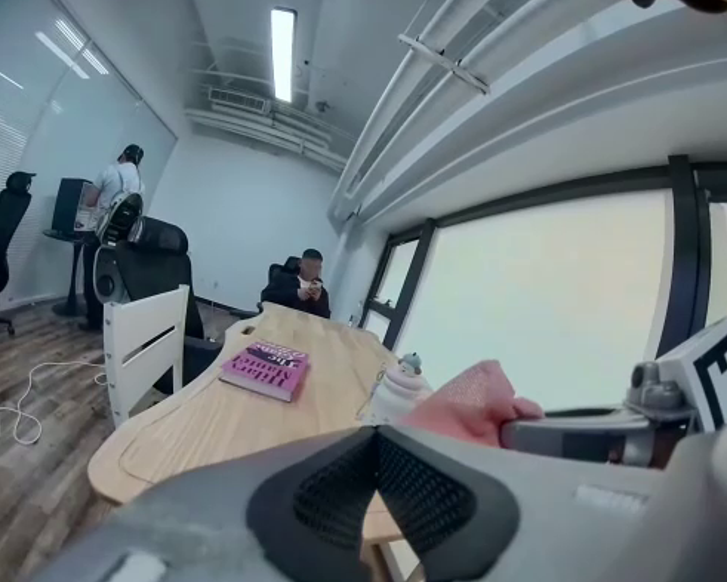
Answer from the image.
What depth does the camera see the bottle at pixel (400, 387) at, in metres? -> 0.31 m
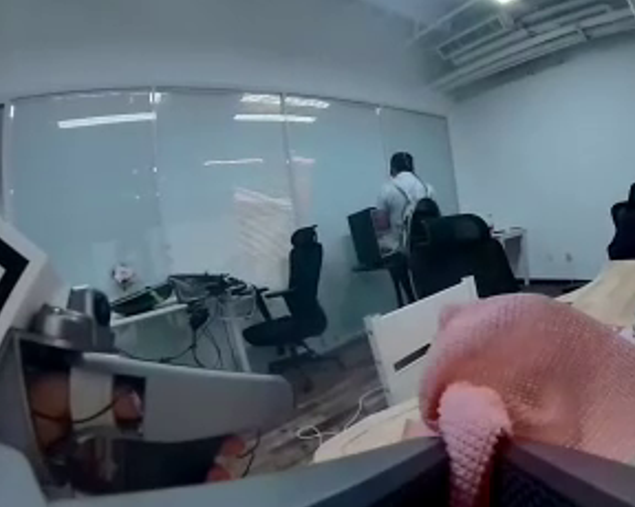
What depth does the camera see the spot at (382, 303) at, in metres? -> 3.47 m
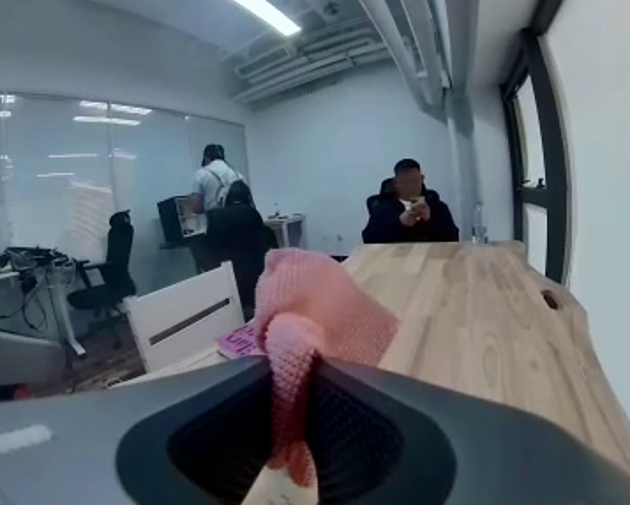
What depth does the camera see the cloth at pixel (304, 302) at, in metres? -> 0.12 m
